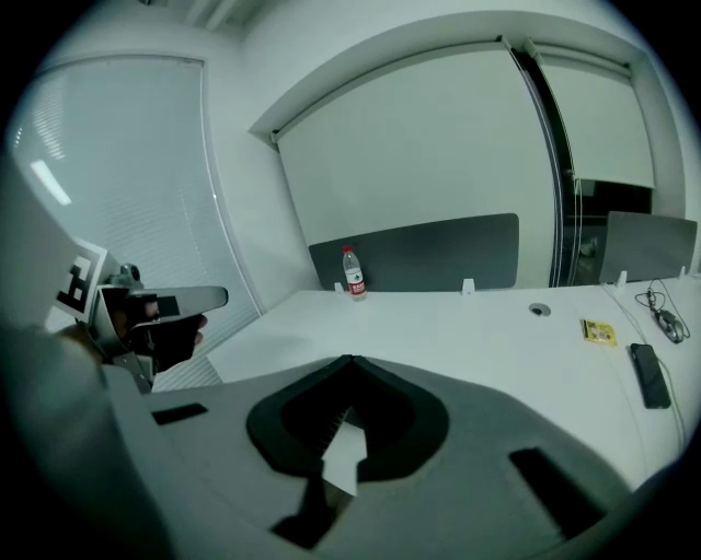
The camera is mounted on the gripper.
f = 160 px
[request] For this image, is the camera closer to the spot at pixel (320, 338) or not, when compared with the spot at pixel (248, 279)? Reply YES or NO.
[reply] YES
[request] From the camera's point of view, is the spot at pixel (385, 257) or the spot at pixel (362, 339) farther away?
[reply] the spot at pixel (385, 257)
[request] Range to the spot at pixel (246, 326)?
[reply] about 0.714 m
